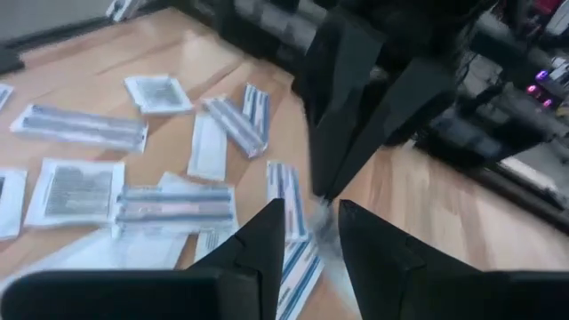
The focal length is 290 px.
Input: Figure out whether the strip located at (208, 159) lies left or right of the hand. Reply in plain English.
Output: Pretty sure it's left.
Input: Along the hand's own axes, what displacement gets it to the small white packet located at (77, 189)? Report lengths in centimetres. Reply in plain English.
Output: Move 15.9 cm to the left, 3.6 cm down and 8.8 cm forward.
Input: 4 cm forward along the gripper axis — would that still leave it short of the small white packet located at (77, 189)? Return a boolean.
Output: true
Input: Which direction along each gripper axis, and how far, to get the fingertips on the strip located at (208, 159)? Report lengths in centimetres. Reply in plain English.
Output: Using the gripper's own axes, the move from the fingertips to the strip located at (208, 159) is 8.2 cm to the left, 3.9 cm down and 15.9 cm forward.
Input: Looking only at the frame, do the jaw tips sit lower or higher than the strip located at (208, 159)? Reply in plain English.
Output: In the frame, the jaw tips appear lower than the strip located at (208, 159).
